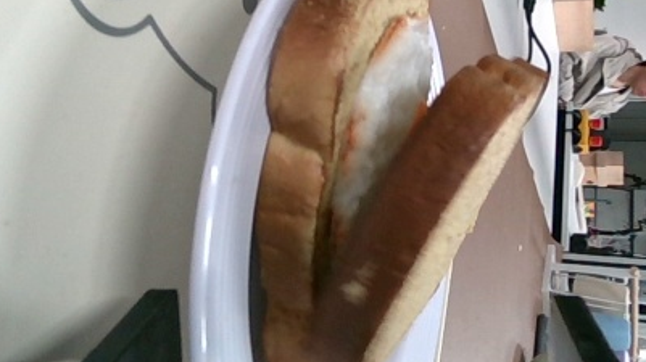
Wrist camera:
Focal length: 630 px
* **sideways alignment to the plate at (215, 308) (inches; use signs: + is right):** -1.3
